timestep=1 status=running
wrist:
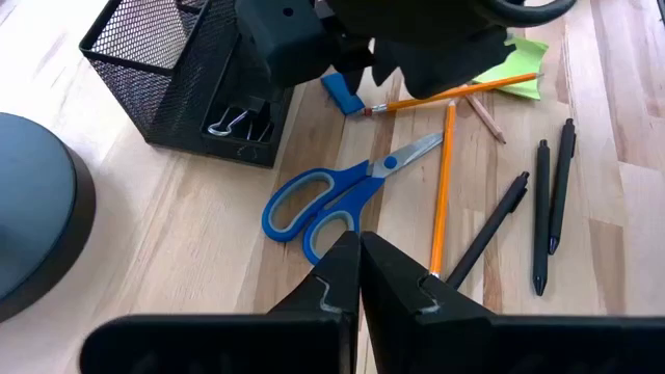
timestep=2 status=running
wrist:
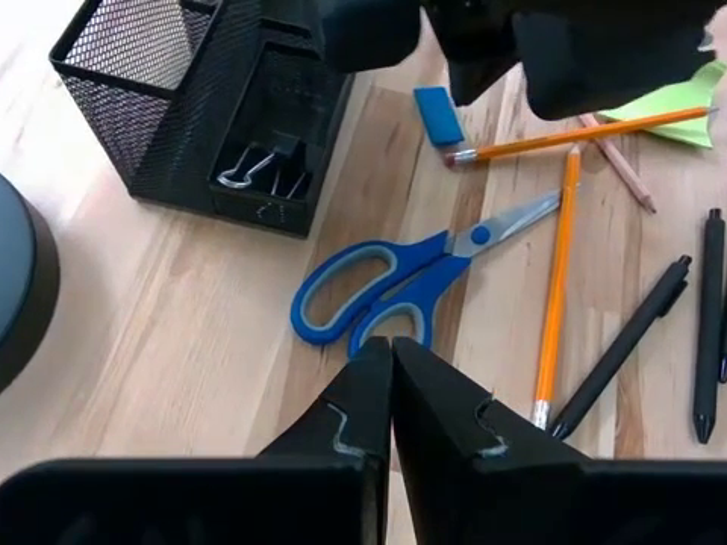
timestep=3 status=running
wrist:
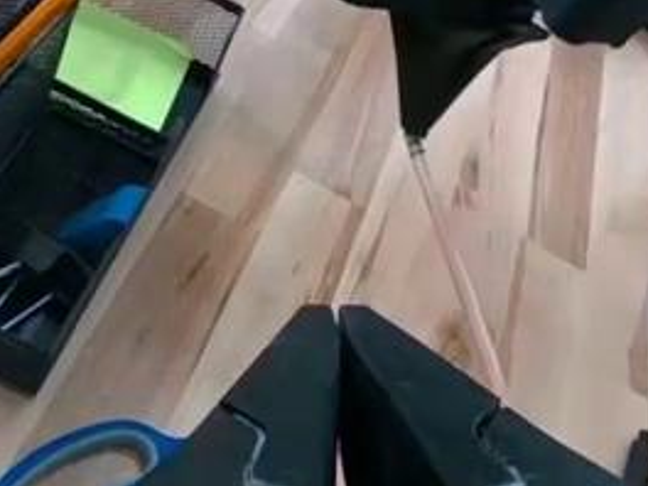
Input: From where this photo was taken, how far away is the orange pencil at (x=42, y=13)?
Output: Around 26.0cm.
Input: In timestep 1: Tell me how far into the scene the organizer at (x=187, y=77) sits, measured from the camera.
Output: It's 21.3cm away.
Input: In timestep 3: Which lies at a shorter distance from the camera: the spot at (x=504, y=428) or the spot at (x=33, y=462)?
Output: the spot at (x=504, y=428)
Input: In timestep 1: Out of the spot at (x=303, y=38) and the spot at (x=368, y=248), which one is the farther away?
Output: I'd go with the spot at (x=303, y=38).
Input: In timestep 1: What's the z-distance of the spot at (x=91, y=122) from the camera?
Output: Around 27.0cm.
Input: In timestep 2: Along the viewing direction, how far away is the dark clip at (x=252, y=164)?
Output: Close to 26.8cm.
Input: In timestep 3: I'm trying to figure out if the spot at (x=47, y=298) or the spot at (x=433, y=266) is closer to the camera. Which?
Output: The spot at (x=47, y=298), it seems.
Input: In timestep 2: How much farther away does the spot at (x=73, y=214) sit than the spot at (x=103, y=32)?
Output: About 5.5cm further away.
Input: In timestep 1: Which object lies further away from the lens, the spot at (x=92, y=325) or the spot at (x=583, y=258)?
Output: That would be the spot at (x=583, y=258).
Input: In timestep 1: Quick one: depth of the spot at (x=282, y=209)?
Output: The camera is 26.0cm from the spot at (x=282, y=209).
